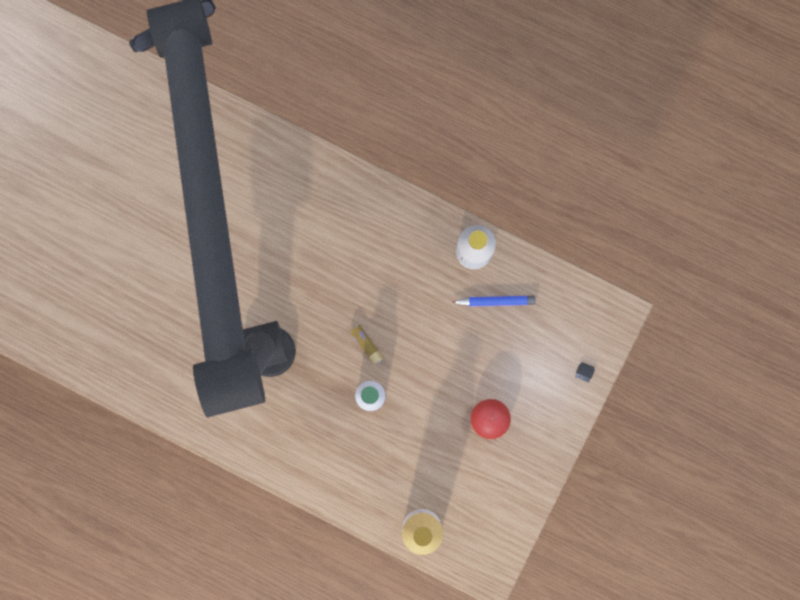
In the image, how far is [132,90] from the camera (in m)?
2.454

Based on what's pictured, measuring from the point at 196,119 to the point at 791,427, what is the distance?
190.1cm

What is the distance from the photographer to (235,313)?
172.8cm

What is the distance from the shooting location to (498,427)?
2.341 meters

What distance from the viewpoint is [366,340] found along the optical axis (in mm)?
2393

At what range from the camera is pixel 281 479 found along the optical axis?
239.4 cm

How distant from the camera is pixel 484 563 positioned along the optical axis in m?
2.380

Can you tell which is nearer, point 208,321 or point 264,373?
point 208,321

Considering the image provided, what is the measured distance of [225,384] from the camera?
1676mm

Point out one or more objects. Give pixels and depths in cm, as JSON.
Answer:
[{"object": "battery", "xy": [367, 344], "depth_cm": 239.2}]

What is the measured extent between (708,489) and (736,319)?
39.4 centimetres

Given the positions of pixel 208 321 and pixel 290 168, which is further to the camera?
pixel 290 168

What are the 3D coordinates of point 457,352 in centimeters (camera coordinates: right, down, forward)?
(9.8, 8.9, 241.1)

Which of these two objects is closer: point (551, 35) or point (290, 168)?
point (290, 168)

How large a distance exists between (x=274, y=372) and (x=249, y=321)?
0.106 metres

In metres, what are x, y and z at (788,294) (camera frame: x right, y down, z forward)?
(0.894, -0.013, 3.266)

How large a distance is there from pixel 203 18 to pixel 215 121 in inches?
22.82

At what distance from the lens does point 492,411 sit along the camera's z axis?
234.1 cm
